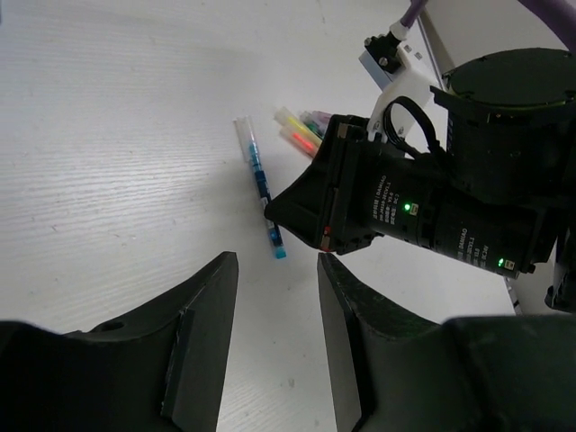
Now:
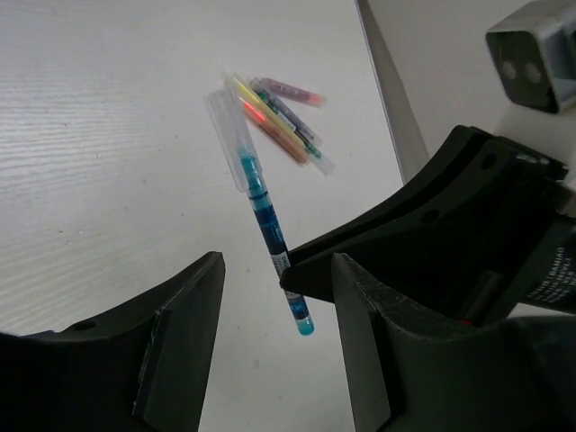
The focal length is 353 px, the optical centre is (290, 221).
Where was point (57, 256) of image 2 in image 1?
[112, 255]
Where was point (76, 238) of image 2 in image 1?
[130, 242]
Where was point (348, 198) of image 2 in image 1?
hidden
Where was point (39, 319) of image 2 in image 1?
[93, 305]
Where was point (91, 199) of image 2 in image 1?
[145, 211]
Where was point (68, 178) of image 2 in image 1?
[128, 194]
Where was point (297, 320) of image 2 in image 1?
moved
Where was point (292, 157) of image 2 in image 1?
hidden
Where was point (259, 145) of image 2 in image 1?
hidden
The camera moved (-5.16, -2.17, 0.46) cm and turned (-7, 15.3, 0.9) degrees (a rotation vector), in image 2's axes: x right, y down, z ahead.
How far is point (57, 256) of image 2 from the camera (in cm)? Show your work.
Same point in image 1: (112, 255)
Lens distortion: small
Without the rotation = (112, 255) rotated by (7, -15.3, -0.9) degrees = (-27, 218)
Shift in x = -27 − 57 = -84 px
Pixels from centre = -27 − 290 = -317 px
Depth = (focal length × move right − pixels from centre × move ahead) / shift = (353 × (-5.16) − (-317) × 0.46) / (-84) = (-1821.48 − (-145.82)) / (-84) = -1675.66 / (-84) = 19.9 cm
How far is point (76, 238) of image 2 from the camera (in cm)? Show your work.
Same point in image 1: (130, 242)
Lens distortion: small
Without the rotation = (130, 242) rotated by (7, -15.3, -0.9) degrees = (-3, 202)
Shift in x = -3 − 76 = -79 px
Pixels from centre = -3 − 290 = -293 px
Depth = (focal length × move right − pixels from centre × move ahead) / shift = (353 × (-5.16) − (-293) × 0.46) / (-79) = (-1821.48 − (-134.78)) / (-79) = -1686.7 / (-79) = 21.4 cm
